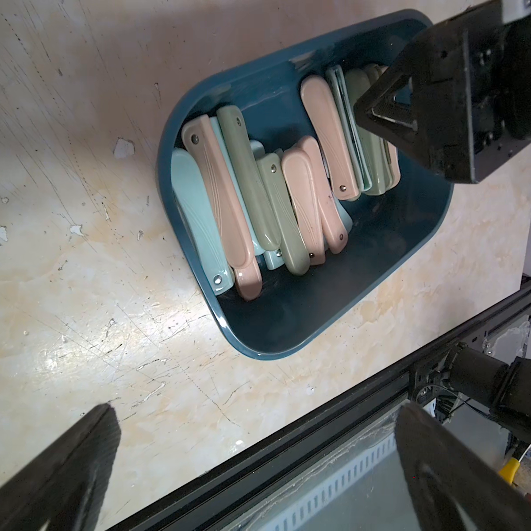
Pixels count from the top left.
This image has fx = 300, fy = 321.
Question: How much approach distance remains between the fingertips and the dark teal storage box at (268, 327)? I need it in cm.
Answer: The axial distance from the jaws to the dark teal storage box at (268, 327) is 11cm.

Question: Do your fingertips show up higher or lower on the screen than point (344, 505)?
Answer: The fingertips are higher in the photo.

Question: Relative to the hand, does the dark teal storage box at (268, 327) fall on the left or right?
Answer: The lateral correction needed for the dark teal storage box at (268, 327) is to the right.

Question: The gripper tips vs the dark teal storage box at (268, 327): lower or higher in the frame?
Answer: The gripper tips are lower in the frame.

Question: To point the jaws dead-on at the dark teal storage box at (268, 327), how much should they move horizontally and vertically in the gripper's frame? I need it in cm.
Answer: In the gripper frame, pointing the fingers straight at the dark teal storage box at (268, 327) calls for a shift of 1cm to the right and 5cm down.

